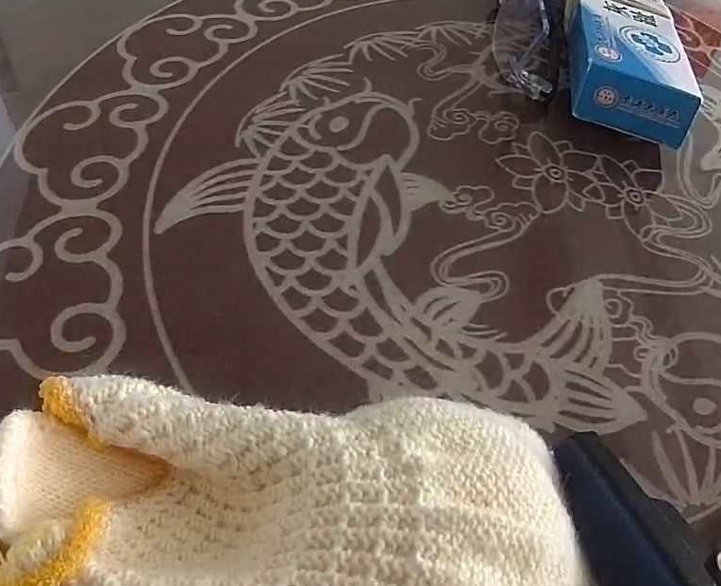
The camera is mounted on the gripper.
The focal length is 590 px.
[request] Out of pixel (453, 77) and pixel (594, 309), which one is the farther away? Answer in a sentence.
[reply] Pixel (453, 77) is deeper.
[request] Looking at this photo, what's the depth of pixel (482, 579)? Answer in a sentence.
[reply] It's roughly 7.2 cm from the lens.
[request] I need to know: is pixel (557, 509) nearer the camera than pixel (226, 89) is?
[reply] Yes.
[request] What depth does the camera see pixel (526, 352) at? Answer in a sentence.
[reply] It's 13.6 cm away.
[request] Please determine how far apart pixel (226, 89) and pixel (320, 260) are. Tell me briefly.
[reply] 7.7 cm or so.
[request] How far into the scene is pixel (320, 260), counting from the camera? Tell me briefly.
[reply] Roughly 14.6 cm.
